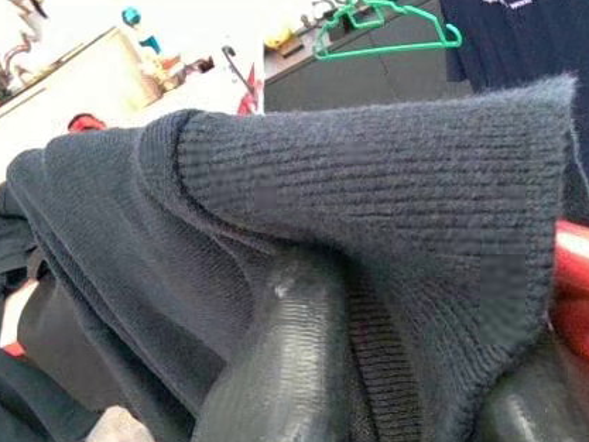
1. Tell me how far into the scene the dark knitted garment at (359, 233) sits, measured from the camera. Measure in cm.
Close to 7.0 cm.
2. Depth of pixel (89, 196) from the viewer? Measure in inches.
Pixel (89, 196) sits about 5.6 in away.
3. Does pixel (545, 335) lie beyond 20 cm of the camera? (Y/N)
N
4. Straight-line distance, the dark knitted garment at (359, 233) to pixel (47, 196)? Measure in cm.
That's roughly 10.8 cm.
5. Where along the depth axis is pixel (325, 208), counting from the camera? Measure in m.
The depth is 0.073 m.
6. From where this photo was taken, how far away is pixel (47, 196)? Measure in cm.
I'd estimate 15.2 cm.
